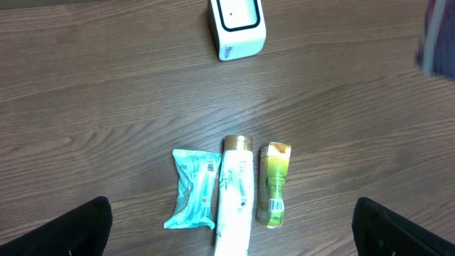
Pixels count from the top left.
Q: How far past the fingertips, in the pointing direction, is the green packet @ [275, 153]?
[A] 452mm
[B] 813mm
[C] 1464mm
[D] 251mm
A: D
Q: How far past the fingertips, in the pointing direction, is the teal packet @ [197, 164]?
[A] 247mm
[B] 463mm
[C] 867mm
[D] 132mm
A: A
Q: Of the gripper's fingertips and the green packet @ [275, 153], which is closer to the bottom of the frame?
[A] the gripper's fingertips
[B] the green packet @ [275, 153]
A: A
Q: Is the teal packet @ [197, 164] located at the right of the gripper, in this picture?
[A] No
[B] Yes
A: A
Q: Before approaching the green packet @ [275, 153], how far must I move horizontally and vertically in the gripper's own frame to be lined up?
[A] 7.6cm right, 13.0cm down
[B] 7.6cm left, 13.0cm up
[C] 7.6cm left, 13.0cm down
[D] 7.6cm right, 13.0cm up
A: A
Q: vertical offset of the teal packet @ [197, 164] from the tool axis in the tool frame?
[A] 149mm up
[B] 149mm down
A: B
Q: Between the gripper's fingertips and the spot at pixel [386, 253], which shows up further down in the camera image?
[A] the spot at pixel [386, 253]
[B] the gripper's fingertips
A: A
